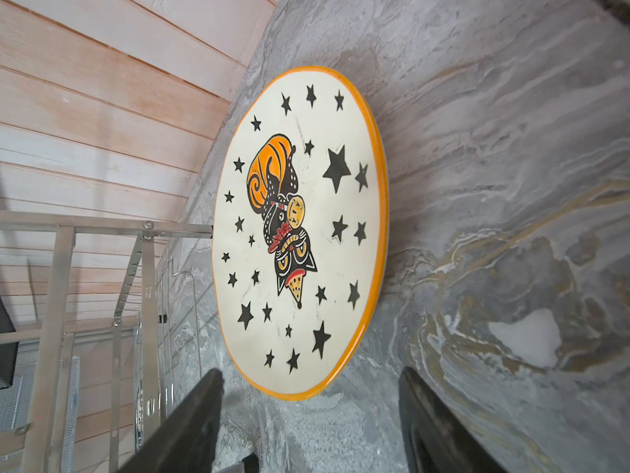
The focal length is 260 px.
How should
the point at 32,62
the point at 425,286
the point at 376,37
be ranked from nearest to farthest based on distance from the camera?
the point at 425,286
the point at 376,37
the point at 32,62

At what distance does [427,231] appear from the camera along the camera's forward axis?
0.440 ft

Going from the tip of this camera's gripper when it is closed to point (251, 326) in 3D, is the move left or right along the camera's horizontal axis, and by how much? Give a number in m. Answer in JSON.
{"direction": "left", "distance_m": 0.056}

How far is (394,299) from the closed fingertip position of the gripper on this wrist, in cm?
6.9

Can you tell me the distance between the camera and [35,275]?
1.835 ft

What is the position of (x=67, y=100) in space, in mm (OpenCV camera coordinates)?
(-287, -147, 301)

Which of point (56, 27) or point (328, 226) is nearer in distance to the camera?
point (328, 226)

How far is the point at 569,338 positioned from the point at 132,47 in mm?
397

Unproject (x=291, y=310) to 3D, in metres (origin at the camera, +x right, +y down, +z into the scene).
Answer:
(-0.018, 0.052, 0.197)

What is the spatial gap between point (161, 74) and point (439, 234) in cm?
33.6

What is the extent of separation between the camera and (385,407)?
0.483ft

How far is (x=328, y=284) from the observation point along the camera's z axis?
0.168m

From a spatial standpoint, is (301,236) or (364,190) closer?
(364,190)

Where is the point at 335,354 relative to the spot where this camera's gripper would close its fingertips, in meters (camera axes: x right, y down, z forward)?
(0.012, 0.011, 0.051)

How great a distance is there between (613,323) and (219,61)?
1.216ft

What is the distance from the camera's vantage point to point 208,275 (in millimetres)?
376

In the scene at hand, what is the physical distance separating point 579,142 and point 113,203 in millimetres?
563

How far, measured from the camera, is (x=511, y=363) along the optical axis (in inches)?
4.12

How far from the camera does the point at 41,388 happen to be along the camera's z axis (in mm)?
189

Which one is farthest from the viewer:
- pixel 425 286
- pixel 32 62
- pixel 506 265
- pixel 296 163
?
pixel 32 62

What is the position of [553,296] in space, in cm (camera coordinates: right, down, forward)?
(8.6, 2.0, 9.6)

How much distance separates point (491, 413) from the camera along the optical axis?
0.109m

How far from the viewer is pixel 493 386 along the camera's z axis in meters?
0.109

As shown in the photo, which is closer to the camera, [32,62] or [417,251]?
[417,251]

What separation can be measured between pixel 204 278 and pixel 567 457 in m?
0.386

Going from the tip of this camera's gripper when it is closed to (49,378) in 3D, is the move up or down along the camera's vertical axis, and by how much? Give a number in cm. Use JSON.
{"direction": "down", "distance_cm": 4.9}

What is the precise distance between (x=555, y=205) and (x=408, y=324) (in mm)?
79
